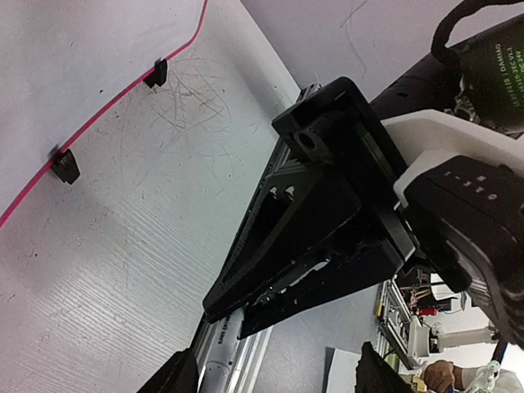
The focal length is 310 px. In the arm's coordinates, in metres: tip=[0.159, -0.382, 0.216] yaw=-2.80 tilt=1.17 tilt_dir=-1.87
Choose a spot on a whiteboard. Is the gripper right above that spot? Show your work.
Whiteboard: at (73, 56)
Where the gripper would land: (77, 326)
Error right in the picture ~ -0.082 m
Error up in the picture ~ 0.171 m
Picture right, in the arm's axes = (cos(yaw), sin(yaw)) = (cos(-2.80), sin(-2.80)) = (-0.942, -0.335)
Picture up, in the arm's axes = (-sin(yaw), cos(yaw)) = (0.335, -0.942)
Move = error right * picture right + error up * picture up = -0.082 * (-0.942, -0.335) + 0.171 * (0.335, -0.942) = (0.135, -0.134) m
Goal = tip + move = (0.159, -0.382) + (0.135, -0.134) = (0.294, -0.516) m
Distance to move = sqrt(0.135**2 + (-0.134)**2) = 0.190 m
Lined up (within 0.02 m)? 0.190 >= 0.02, so no
